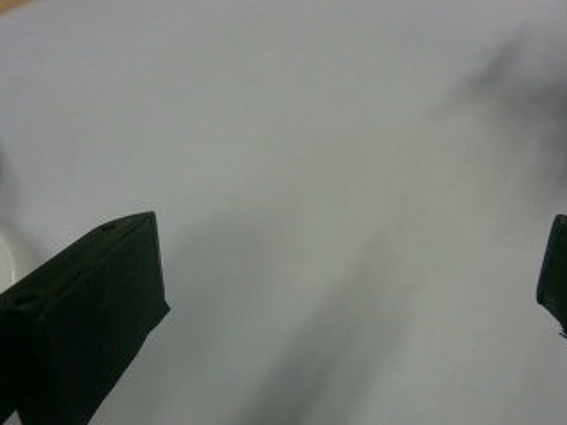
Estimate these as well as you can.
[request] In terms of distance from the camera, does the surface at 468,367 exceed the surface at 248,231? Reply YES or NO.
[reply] NO.
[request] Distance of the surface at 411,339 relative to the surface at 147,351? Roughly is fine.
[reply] 5 inches.
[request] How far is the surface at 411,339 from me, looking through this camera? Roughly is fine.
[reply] 7 inches.
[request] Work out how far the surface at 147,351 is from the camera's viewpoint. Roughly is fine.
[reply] 7 inches.
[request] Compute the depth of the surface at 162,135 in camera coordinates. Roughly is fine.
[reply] 10 inches.
